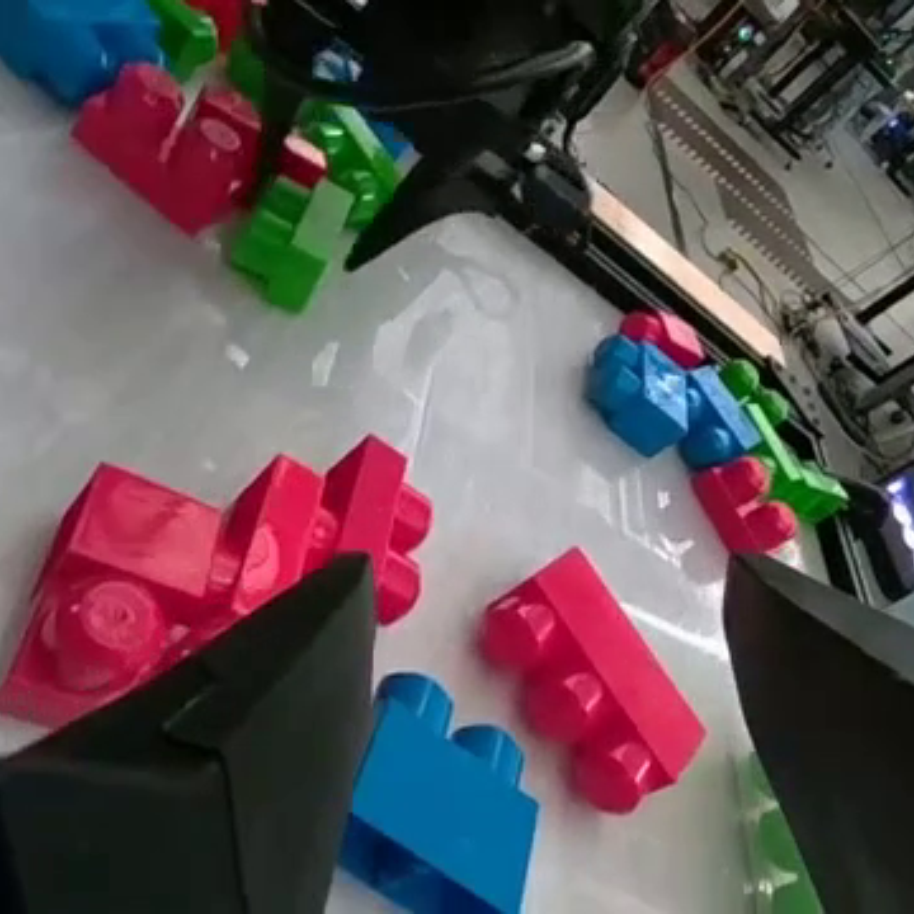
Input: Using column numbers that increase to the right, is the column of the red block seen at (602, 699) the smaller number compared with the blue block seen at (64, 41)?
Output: no
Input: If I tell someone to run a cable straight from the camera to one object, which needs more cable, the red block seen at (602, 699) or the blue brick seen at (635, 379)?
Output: the blue brick
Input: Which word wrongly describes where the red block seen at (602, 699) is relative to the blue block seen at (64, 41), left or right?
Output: left
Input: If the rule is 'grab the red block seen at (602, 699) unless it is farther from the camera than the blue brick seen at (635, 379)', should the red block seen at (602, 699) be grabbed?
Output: yes
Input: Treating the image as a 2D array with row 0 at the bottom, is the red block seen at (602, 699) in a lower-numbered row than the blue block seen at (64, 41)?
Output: yes
